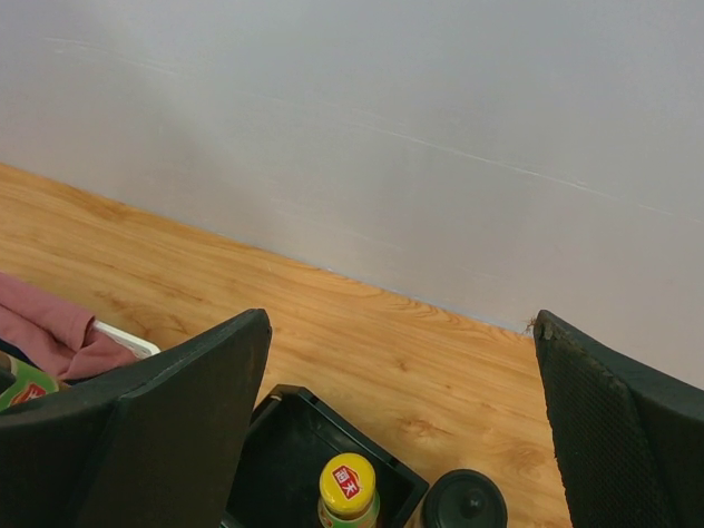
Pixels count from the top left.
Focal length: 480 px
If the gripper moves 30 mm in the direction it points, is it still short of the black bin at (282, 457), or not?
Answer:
yes
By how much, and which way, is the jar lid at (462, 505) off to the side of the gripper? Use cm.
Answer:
4.1 cm to the right
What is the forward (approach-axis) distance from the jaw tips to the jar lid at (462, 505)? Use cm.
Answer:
0.8 cm
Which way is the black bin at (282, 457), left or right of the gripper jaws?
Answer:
left
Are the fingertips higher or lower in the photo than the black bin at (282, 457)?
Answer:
higher
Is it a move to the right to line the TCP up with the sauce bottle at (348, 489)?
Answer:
no
